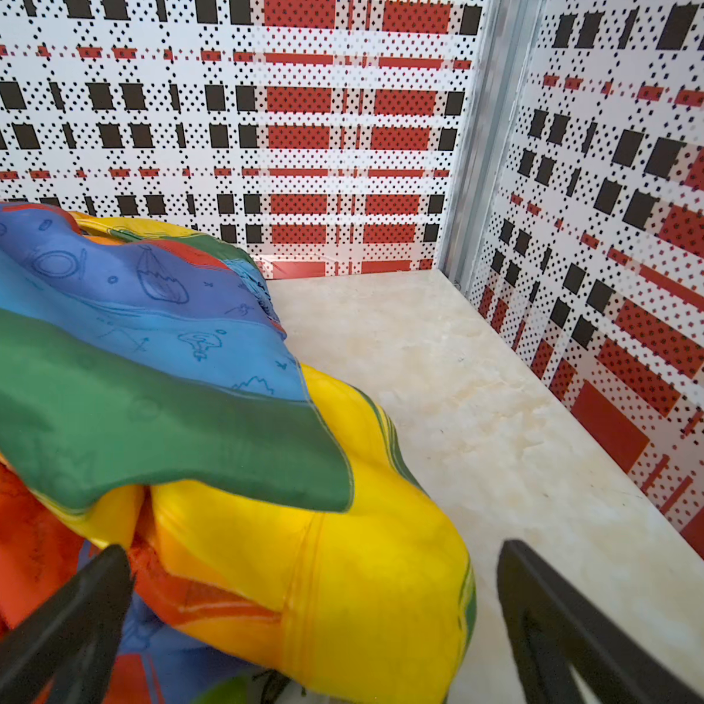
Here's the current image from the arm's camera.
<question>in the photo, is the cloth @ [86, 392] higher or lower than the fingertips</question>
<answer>higher</answer>
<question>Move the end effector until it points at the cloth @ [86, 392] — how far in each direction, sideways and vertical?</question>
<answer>5.6 cm to the left; 3.3 cm up</answer>
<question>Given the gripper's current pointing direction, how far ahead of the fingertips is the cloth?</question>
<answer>2.1 cm</answer>
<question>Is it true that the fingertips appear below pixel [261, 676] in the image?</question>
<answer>no</answer>
